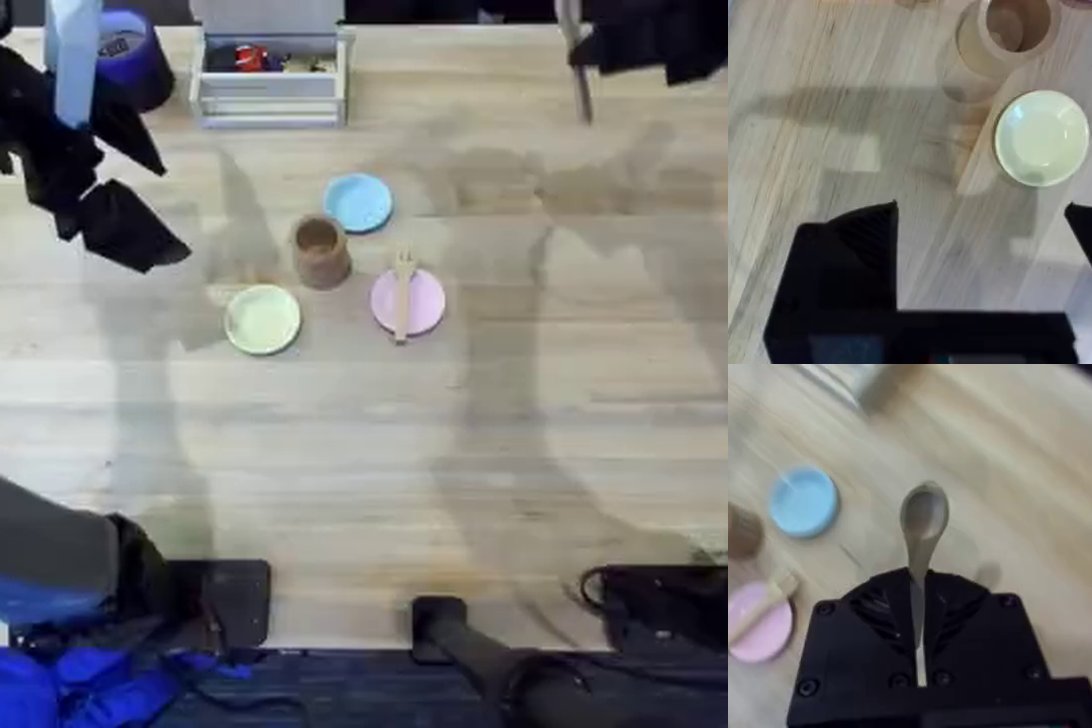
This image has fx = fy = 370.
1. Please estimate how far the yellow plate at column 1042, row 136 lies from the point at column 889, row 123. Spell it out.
one hundred thirty millimetres
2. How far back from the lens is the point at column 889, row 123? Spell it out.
three hundred eight millimetres
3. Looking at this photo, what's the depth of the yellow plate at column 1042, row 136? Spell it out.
three hundred sixteen millimetres
